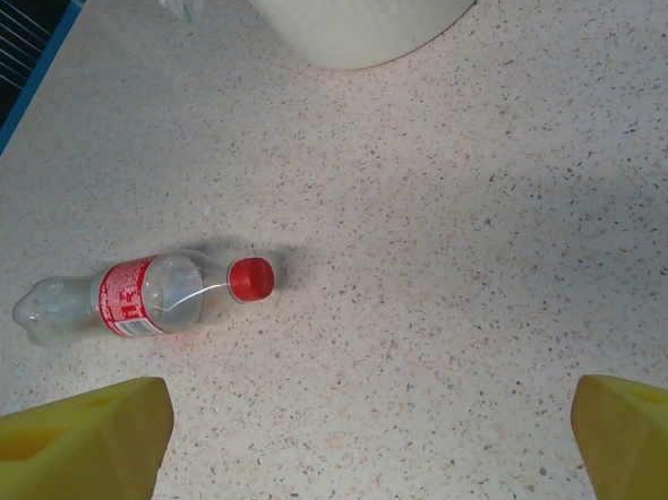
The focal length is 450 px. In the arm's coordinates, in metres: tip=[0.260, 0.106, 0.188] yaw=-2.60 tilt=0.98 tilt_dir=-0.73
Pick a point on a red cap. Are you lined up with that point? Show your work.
Red cap: at (250, 278)
Going straight down, the gripper lands at: (502, 431)
Gap right in the picture ≈ -0.143 m
Gap up in the picture ≈ 0.096 m
Picture right, in the arm's axes = (cos(yaw), sin(yaw)) = (cos(-2.60), sin(-2.60)) = (-0.857, -0.516)
Picture up, in the arm's axes = (-sin(yaw), cos(yaw)) = (0.516, -0.857)
Move = gap right × picture right + gap up × picture up = -0.143 × (-0.857, -0.516) + 0.096 × (0.516, -0.857) = (0.172, -0.008) m
Goal = tip + move = (0.260, 0.106) + (0.172, -0.008) = (0.432, 0.098) m
Length of the move = √(0.172² + (-0.008)²) = 0.172 m
Lined up (within 0.02 m)? 0.172 ≥ 0.02, so no
